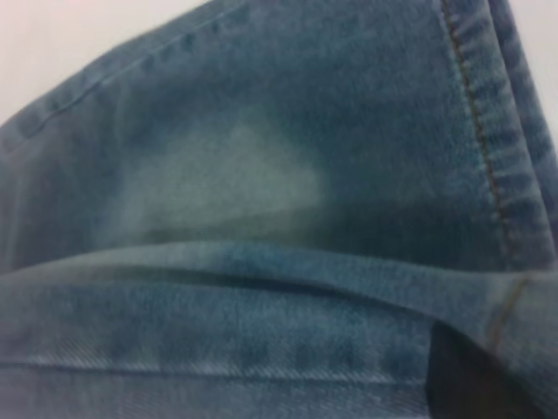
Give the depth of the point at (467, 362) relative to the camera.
10.2 cm.

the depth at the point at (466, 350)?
10.7 cm.

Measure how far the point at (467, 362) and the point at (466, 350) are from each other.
0.5 cm.

